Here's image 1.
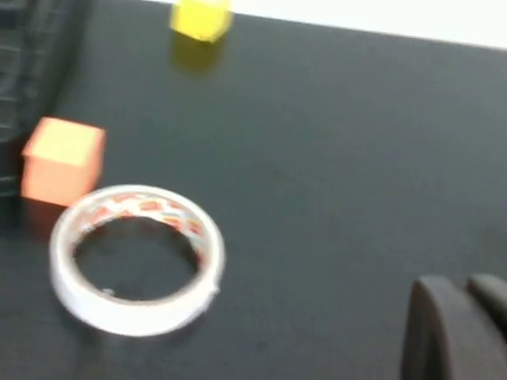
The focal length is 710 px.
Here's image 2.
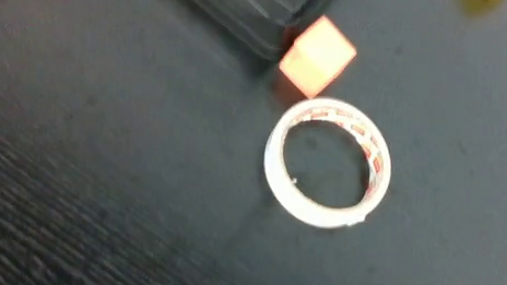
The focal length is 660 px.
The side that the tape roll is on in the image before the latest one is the left.
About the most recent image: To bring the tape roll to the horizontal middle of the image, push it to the left.
